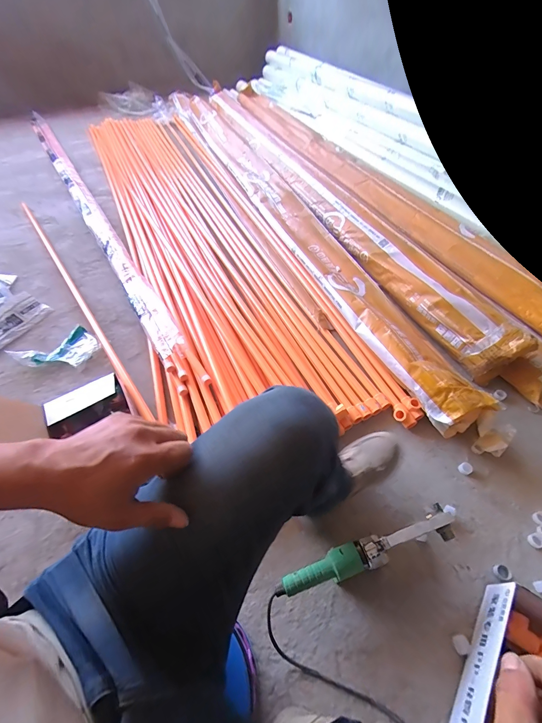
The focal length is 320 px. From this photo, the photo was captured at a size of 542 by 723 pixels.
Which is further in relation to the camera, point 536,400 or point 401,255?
point 401,255

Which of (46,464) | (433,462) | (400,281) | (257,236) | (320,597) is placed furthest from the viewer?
(257,236)

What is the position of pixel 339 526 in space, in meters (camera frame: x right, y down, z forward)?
(0.157, 0.377, 0.734)

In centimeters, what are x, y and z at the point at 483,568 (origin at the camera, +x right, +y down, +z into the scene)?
(45.9, 44.7, 69.2)

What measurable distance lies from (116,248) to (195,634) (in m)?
1.432

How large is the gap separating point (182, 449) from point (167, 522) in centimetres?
6.5

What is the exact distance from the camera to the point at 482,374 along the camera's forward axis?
3.153 ft

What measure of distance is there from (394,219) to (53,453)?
1.527m

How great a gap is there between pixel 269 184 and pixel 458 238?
0.997m

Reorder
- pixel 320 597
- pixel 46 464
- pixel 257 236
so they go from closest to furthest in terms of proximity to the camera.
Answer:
1. pixel 46 464
2. pixel 320 597
3. pixel 257 236

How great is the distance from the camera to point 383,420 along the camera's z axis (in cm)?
91.5

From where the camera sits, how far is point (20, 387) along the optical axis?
100.4 centimetres

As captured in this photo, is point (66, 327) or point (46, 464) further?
point (66, 327)

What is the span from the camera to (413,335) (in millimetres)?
1050

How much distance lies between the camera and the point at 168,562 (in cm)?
32.5

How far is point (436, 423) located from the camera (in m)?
0.807

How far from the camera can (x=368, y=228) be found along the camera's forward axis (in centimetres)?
135.1

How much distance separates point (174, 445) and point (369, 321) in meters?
0.840

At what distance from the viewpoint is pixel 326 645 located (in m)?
0.623

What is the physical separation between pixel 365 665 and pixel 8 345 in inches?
53.36

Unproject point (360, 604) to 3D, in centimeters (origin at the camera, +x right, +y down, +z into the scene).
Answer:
(18.5, 49.9, 65.7)

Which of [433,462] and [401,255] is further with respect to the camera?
[401,255]

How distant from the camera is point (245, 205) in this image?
169.5 cm
